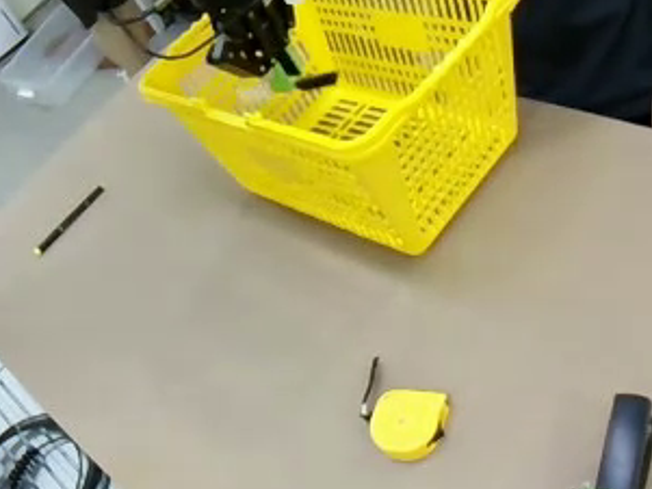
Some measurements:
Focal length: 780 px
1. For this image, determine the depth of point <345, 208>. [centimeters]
75.7 cm.
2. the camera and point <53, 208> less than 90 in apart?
Yes.
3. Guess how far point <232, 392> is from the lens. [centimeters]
75.0 cm.
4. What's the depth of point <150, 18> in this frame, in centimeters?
336.4 cm.
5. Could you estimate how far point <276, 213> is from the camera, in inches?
35.4 in.
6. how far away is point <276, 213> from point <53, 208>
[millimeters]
401 mm.
